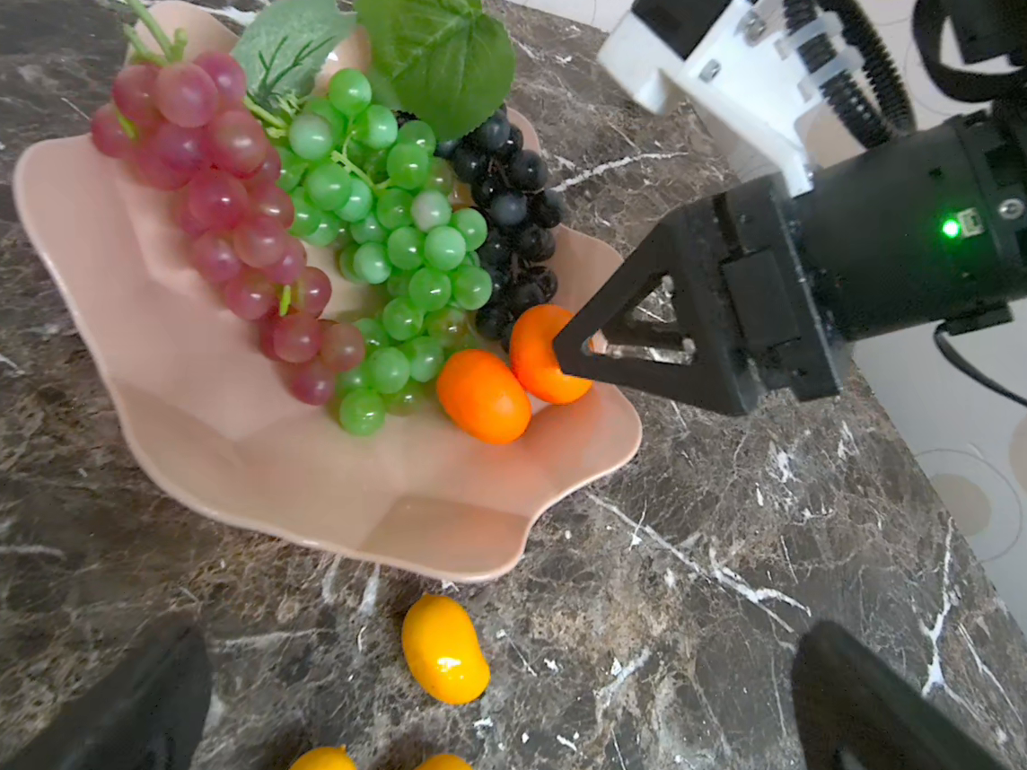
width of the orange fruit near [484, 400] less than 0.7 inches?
no

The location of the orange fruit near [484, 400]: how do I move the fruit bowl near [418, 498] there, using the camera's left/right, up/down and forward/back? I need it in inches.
right 1.0, up 1.3, forward 0.9

